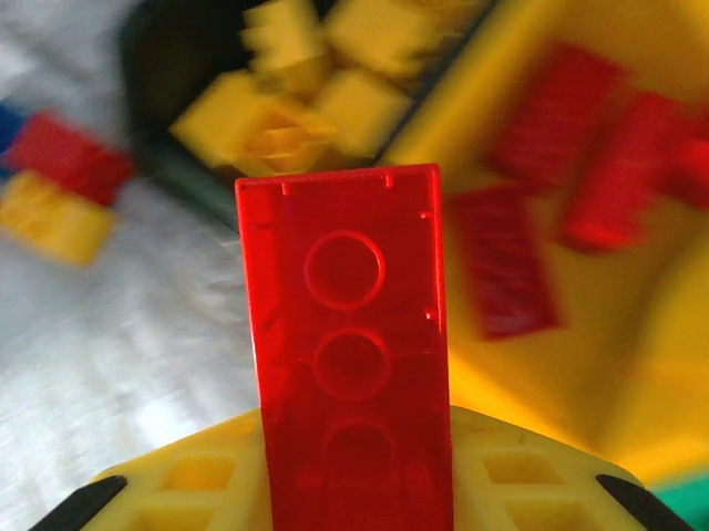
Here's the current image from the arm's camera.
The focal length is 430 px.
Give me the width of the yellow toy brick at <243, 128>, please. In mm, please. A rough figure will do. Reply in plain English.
It measures about 38 mm.
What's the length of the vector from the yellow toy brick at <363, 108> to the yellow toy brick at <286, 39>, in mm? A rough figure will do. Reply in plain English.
44 mm
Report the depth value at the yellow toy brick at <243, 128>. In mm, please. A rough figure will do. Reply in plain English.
The camera is 194 mm from the yellow toy brick at <243, 128>.
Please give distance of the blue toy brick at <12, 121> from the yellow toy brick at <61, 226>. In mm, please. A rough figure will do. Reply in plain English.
The distance is about 69 mm.
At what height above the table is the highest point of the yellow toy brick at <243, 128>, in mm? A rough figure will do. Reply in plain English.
It reaches 41 mm.
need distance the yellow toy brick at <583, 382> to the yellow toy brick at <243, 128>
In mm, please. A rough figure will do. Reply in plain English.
They're about 187 mm apart.
